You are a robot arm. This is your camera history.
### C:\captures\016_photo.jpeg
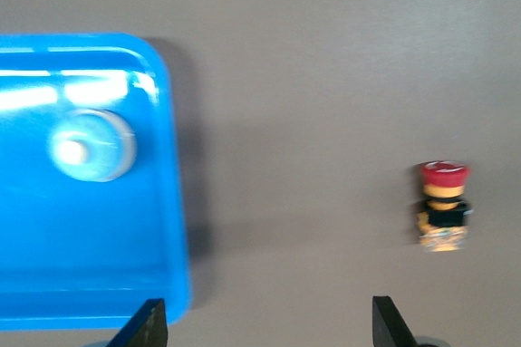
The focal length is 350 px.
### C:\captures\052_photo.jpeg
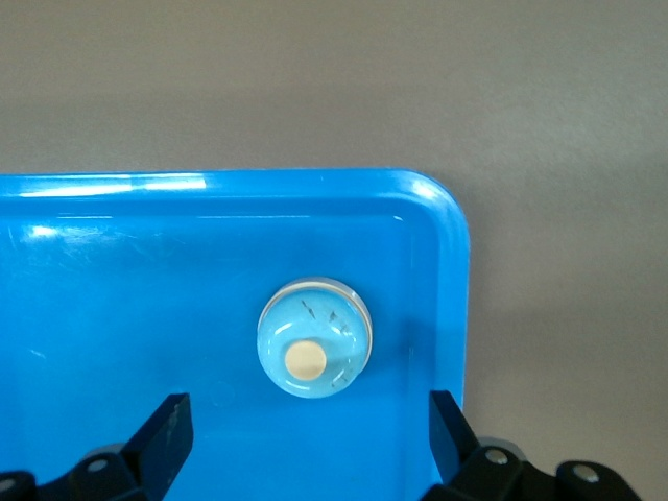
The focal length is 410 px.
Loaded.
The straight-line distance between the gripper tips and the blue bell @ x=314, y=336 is 4 centimetres.
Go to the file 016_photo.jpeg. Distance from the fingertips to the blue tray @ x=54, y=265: 29 centimetres.
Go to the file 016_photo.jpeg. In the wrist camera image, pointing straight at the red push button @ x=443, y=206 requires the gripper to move up.
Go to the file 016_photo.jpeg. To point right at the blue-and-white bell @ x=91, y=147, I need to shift 15 centimetres to the left and 7 centimetres up.
